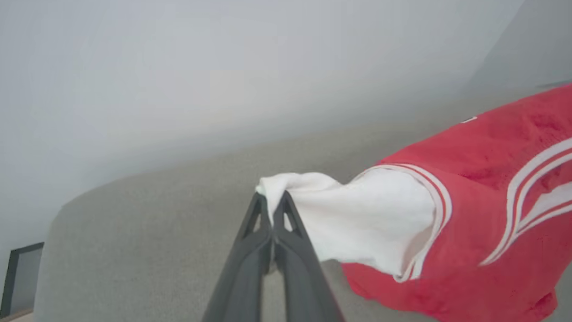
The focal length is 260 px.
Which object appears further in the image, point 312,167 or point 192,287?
point 312,167

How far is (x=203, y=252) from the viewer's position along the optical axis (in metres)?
0.360

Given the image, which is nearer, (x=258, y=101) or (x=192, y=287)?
(x=192, y=287)

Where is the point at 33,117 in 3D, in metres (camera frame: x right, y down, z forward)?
(-0.380, -0.066, 0.367)

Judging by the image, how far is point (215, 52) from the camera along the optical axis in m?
0.383

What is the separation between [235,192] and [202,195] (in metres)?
0.051

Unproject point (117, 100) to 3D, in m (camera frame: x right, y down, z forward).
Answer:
(-0.262, -0.094, 0.394)

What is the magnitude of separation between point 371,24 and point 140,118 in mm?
425

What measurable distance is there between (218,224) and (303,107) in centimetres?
30.1

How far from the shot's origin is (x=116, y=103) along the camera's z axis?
39.9 cm

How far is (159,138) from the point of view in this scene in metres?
0.489

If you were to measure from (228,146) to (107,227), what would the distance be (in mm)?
268

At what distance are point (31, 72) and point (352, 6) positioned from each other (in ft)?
1.508

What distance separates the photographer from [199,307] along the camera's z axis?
0.325m

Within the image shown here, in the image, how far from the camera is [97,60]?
1.084 feet

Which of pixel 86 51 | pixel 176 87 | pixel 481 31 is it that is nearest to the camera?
pixel 86 51

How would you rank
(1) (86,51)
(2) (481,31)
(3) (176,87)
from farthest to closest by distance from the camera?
1. (2) (481,31)
2. (3) (176,87)
3. (1) (86,51)

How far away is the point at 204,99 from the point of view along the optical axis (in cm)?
45.2

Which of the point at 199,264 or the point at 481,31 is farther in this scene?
the point at 481,31

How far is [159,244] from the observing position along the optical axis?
0.368 m

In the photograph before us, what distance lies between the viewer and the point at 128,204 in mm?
402

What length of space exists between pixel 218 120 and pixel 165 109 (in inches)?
3.84

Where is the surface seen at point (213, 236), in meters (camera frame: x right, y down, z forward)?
(-0.102, 0.107, 0.371)
